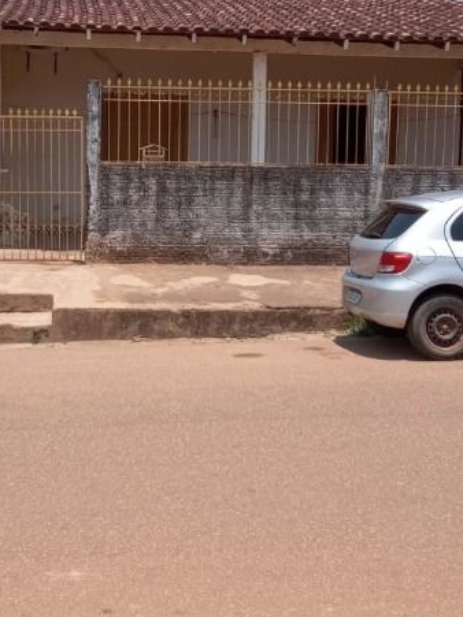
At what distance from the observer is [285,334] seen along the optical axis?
10.5m

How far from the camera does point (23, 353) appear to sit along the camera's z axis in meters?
9.52

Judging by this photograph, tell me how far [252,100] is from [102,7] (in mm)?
2892

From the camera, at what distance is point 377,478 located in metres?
5.87

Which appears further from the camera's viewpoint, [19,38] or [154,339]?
[19,38]

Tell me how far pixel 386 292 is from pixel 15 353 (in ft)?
10.9

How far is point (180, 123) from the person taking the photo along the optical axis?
17267mm

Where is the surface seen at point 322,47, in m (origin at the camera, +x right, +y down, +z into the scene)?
(1.24, -3.59, 14.58)

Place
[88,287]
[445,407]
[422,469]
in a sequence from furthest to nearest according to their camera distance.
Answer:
[88,287]
[445,407]
[422,469]

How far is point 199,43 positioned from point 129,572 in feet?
35.8

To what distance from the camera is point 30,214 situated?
1553cm

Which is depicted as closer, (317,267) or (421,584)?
(421,584)

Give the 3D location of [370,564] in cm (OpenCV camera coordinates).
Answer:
(59, 110, 473)

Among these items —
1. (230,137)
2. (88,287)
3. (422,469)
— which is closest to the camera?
(422,469)

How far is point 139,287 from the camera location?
11.4 meters

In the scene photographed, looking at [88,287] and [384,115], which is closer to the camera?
[88,287]

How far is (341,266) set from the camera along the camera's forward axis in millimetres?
13504

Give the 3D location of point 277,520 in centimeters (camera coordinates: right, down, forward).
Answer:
(21, 101, 521)

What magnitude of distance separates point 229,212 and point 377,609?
30.4 ft

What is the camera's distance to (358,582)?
4.56 m

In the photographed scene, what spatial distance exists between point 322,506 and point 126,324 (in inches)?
199

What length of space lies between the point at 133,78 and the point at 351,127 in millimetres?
3730

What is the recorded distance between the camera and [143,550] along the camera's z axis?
4.81 m
